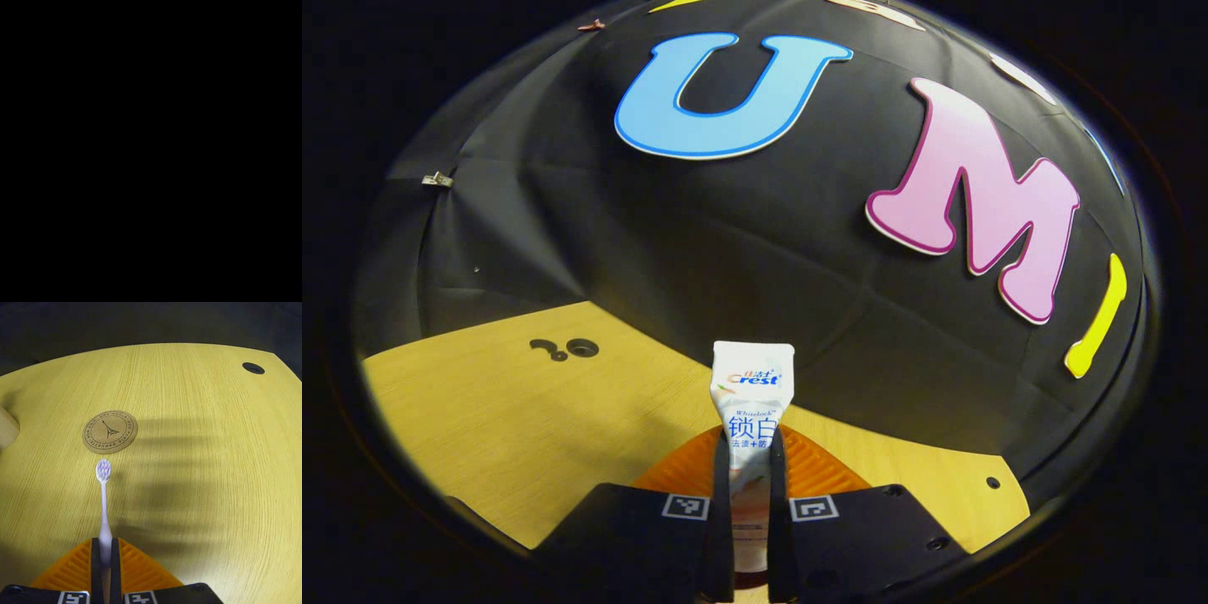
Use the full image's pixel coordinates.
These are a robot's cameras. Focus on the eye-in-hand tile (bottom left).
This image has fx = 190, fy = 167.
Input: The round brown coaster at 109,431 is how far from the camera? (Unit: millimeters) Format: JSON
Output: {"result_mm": 305}
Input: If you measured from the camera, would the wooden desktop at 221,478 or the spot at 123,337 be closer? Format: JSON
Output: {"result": "wooden desktop at 221,478"}
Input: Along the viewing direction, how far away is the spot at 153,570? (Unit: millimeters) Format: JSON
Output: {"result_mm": 95}
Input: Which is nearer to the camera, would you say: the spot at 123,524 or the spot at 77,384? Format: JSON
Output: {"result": "spot at 123,524"}
